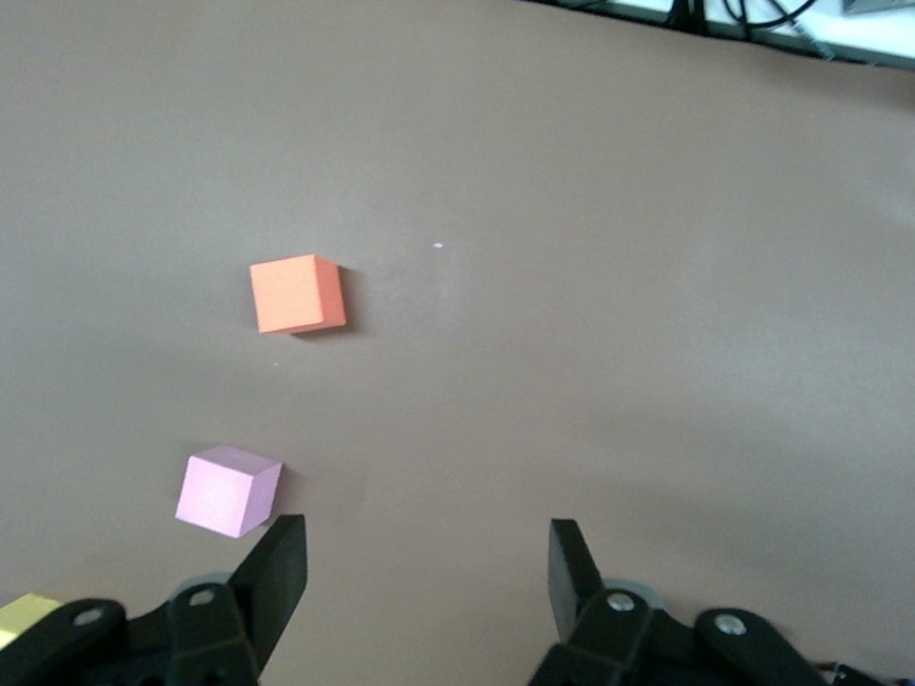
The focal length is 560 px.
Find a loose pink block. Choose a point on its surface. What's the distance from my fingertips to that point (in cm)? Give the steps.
Where the fingertips would meet: pixel (427, 558), depth ≈ 16.4 cm
Loose pink block: pixel (226, 490), depth ≈ 49.5 cm
Forward = object depth − fingertip depth = 49.5 − 16.4 = 33.1 cm
Right of the fingertips ≈ -20.1 cm
Down from the fingertips ≈ 6.5 cm
Distance = √(forward² + right² + down²) = √(33.1² + (-20.1)² + 6.5²) = 39.3 cm
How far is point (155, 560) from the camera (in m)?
0.57
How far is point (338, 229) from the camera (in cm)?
53.9
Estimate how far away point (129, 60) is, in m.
0.56
